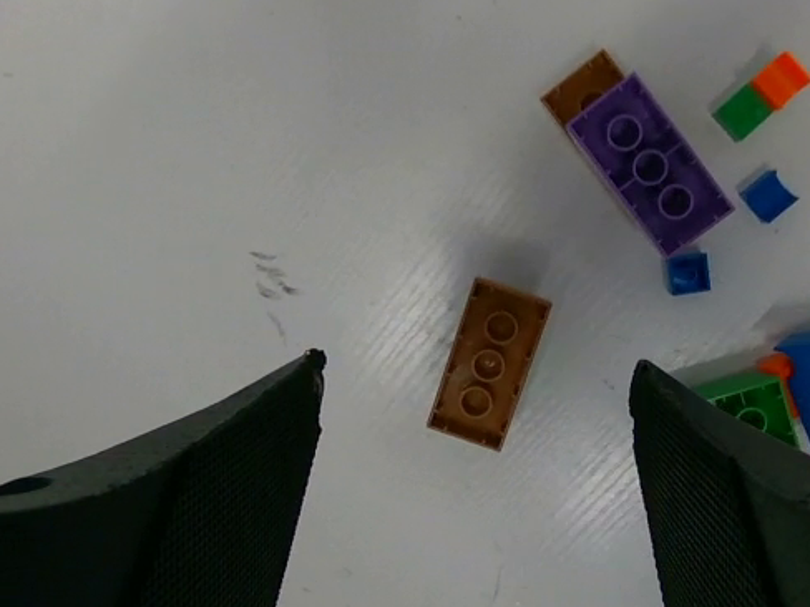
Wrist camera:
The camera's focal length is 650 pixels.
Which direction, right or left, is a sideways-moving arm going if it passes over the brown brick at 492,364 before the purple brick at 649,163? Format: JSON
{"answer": "right"}

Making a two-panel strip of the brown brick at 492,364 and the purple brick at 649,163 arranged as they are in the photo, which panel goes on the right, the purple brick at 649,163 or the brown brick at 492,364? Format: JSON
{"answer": "the purple brick"}

